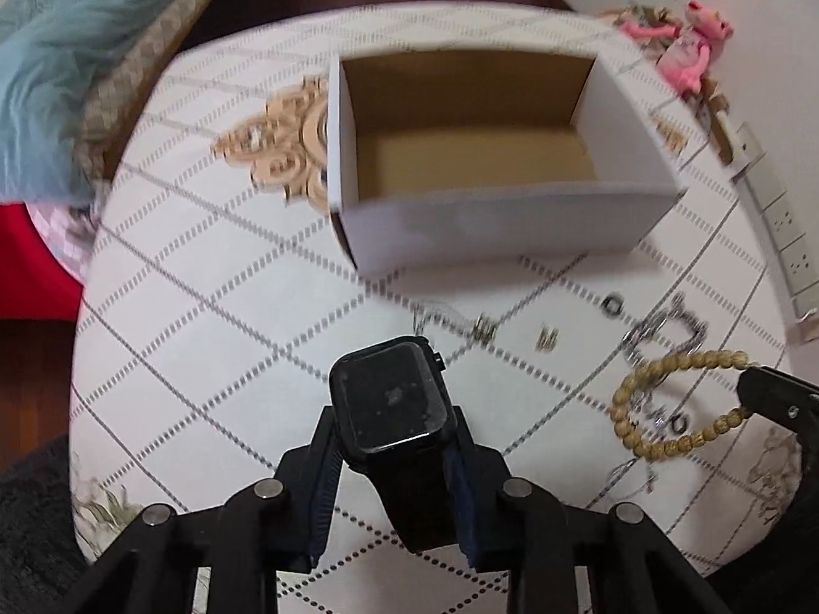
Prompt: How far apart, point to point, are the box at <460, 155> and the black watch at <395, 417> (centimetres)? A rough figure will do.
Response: About 20 cm

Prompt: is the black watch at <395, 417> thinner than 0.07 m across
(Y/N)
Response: Y

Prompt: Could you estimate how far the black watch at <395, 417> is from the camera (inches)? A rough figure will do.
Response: About 4 in

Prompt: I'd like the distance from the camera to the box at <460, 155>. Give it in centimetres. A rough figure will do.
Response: About 24 cm

